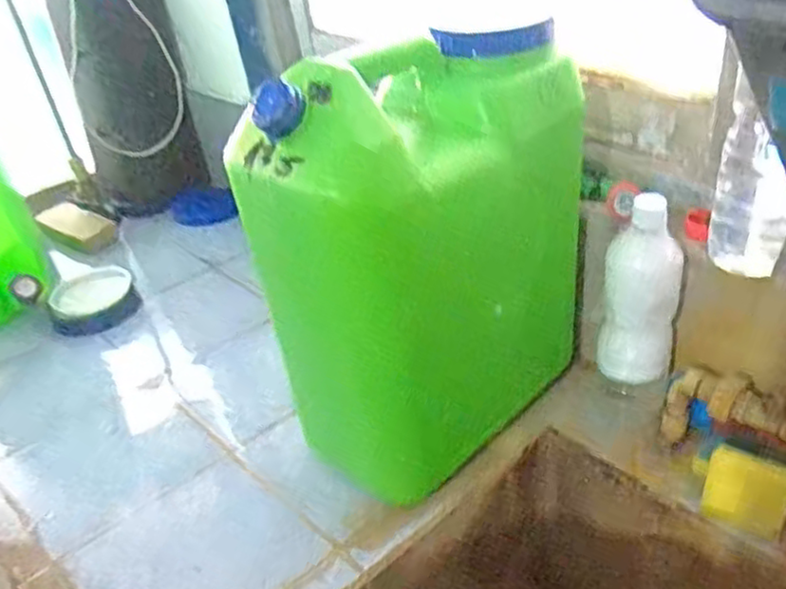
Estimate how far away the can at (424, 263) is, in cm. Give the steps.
Edges: (403, 38), (403, 506)
Actual size ≈ 45.2 cm
Size in the image = 506 - 38 = 468 px
Focal length ≈ 700 px
Distance from the camera = focal length * actual size / size in the image = 700 * 45.2 / 468 = 67.6 cm
